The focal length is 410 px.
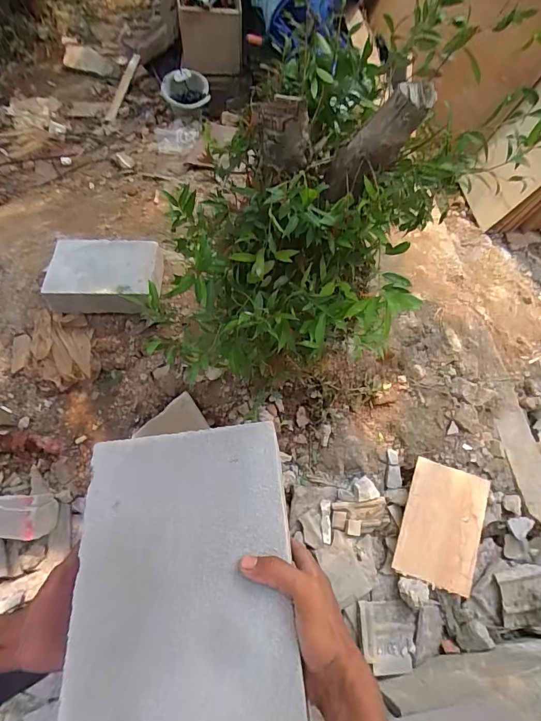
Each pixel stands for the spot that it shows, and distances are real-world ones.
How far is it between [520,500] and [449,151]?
114.1cm

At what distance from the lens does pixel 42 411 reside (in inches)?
47.77

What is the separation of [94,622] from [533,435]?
1514 mm

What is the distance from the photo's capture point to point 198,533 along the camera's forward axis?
39.3 cm

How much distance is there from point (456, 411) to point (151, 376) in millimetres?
1017

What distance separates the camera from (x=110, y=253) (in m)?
1.19

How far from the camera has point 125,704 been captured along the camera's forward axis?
0.33 m

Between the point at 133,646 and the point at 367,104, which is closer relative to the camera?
the point at 133,646

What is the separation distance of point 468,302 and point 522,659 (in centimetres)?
113.2

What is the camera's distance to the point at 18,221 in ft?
4.97

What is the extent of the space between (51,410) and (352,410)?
36.65 inches

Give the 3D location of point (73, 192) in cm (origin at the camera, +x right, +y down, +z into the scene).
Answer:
(-82.8, -70.6, 170.9)

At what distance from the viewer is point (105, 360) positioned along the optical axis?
123.2cm

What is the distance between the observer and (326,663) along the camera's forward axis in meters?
0.32

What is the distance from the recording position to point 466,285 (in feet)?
5.46

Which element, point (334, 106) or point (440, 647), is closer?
point (334, 106)

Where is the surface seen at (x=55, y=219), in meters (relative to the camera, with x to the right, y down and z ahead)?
(-0.855, -0.560, 1.612)

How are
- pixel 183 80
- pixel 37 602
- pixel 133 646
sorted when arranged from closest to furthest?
pixel 133 646, pixel 37 602, pixel 183 80

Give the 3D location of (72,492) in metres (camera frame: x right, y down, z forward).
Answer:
(-0.590, 0.394, 1.210)

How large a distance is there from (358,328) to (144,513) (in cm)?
50.7

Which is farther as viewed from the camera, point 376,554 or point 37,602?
point 376,554

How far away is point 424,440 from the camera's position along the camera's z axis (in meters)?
1.36

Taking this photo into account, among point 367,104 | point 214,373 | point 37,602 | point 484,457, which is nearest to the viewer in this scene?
point 37,602
